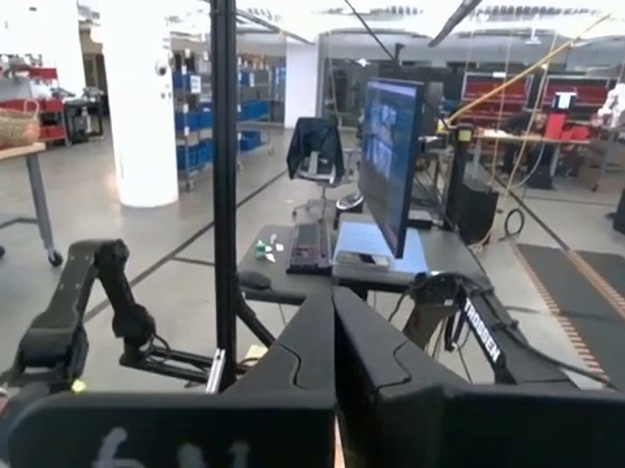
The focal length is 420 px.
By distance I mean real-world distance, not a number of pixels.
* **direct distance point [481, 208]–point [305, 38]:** 2.66 m
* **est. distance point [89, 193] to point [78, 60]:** 1.84 m
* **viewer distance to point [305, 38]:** 4.72 m
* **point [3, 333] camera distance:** 2.45 m
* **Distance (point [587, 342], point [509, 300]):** 0.57 m
